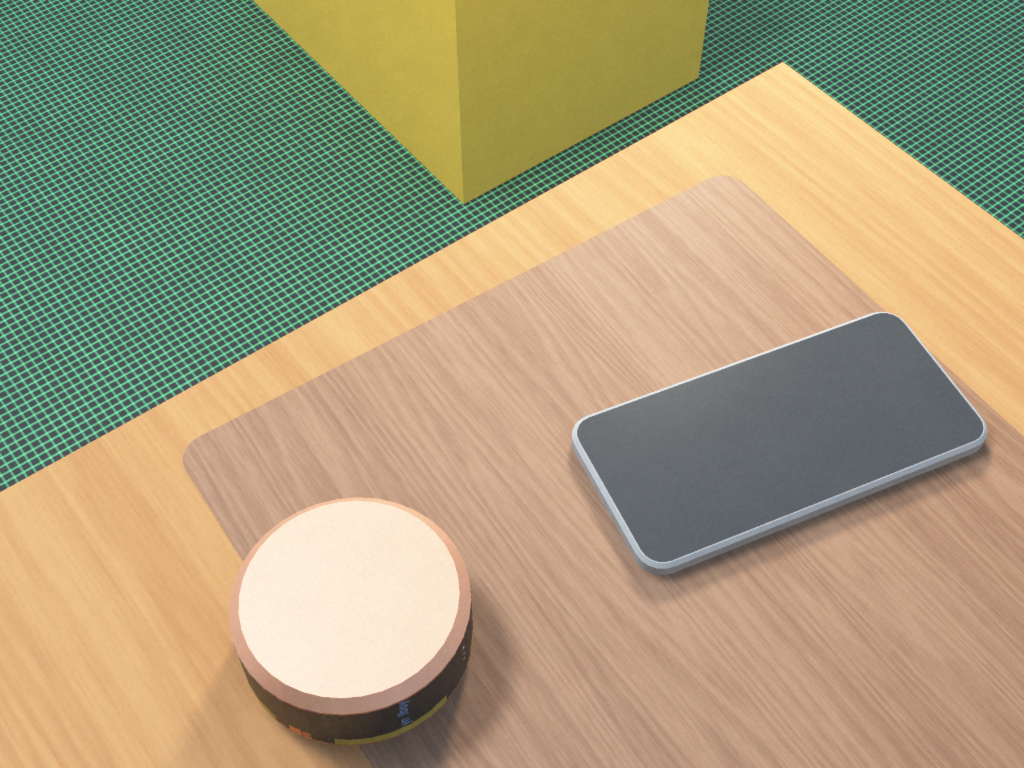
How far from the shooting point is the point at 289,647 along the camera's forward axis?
1.488 feet

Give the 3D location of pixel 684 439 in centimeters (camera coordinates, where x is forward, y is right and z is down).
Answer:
(53.8, 7.0, 2.2)

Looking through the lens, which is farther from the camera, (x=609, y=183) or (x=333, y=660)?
(x=609, y=183)

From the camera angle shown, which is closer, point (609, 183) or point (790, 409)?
point (790, 409)

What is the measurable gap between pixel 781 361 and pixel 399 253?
127.7 centimetres

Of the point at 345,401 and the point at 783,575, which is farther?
the point at 345,401

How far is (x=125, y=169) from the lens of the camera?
189.8 centimetres

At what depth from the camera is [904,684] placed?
48.3cm

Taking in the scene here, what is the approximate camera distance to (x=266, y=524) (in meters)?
0.524

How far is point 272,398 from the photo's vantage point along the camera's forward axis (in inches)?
22.09

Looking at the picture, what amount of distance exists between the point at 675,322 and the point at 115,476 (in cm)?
24.5

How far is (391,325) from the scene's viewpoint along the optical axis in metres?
0.585

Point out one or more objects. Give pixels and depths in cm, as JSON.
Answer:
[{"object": "phone", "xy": [774, 440], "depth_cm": 53.7}]

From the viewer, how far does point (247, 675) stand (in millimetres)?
462

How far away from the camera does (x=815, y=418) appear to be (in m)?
0.544

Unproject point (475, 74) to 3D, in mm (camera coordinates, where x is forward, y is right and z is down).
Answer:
(1688, -46, -392)

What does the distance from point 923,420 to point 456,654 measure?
219 mm

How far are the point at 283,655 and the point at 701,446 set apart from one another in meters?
0.187
